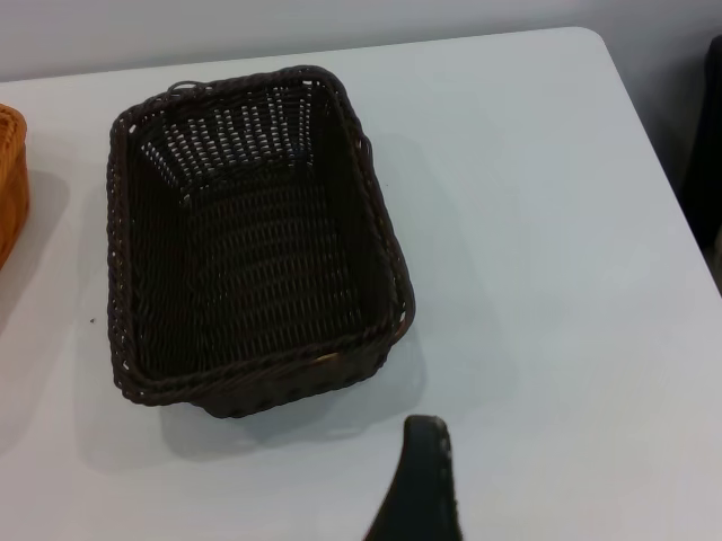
measured depth of pixel (697, 519) (mm): 480
proximity winner pixel (164, 59) vs pixel (353, 489): pixel (353, 489)
the black basket near (255, 236) z distance from camera (mm): 634
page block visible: 0
